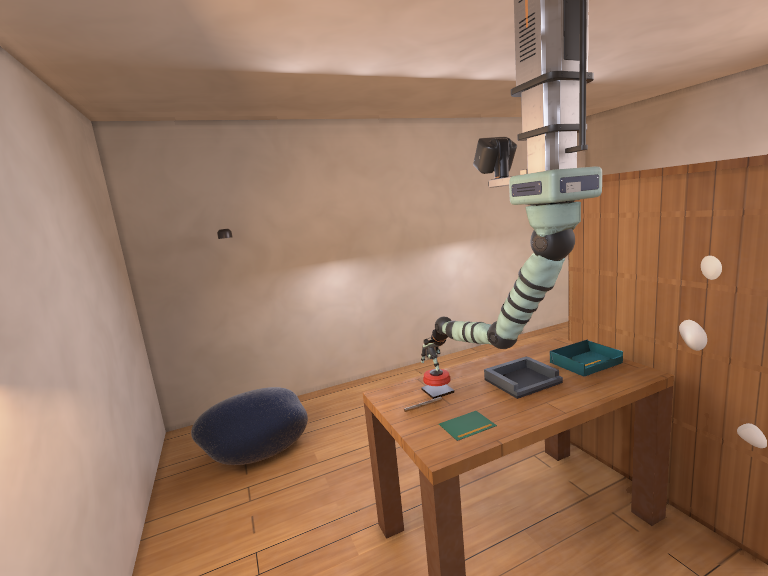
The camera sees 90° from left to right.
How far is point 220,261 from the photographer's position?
10.080 feet

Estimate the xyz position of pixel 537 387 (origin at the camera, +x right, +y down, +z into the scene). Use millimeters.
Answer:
(666, 431, 1676)

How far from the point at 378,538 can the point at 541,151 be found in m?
1.879

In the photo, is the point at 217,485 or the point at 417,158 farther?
the point at 417,158

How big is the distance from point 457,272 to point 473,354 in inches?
34.21

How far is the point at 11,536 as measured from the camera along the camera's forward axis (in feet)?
3.431

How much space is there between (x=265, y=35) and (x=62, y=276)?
1.365 meters

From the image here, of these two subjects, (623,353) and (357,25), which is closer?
(357,25)

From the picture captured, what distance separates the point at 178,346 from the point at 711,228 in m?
3.370

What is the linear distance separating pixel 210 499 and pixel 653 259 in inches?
106.97

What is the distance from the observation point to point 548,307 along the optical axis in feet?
14.971

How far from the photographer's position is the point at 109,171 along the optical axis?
8.863ft

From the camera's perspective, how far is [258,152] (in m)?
3.062

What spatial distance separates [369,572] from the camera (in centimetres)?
173.2

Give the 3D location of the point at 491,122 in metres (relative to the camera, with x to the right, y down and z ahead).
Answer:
(1.076, -1.657, 3.871)

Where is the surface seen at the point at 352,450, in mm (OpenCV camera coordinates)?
(-214, 1102, 2622)

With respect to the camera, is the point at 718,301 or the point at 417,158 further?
the point at 417,158

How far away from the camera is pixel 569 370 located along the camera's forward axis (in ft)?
6.044

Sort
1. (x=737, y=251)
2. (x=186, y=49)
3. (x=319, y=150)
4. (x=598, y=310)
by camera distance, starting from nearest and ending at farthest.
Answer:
(x=737, y=251), (x=186, y=49), (x=598, y=310), (x=319, y=150)

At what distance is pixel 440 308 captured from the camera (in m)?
3.964

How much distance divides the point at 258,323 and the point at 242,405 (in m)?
0.874

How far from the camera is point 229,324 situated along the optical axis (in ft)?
10.404

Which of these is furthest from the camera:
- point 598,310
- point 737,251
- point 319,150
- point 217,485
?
point 319,150
